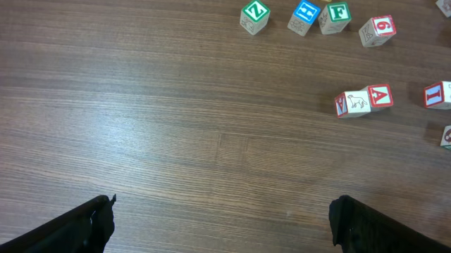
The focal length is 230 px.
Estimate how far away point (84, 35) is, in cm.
34.7
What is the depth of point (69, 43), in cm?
34.4
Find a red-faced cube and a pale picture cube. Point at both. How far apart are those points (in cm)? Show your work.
Red-faced cube: pixel (437, 92), depth ≈ 30.4 cm
Pale picture cube: pixel (304, 16), depth ≈ 31.9 cm
Gap in the image plane ≈ 20.5 cm
Depth gap = 31.9 - 30.4 = 1.5 cm
Distance = √(gap in the image plane² + depth gap²) = √(20.5² + 1.5²) = 20.6 cm
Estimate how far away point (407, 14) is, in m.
0.35
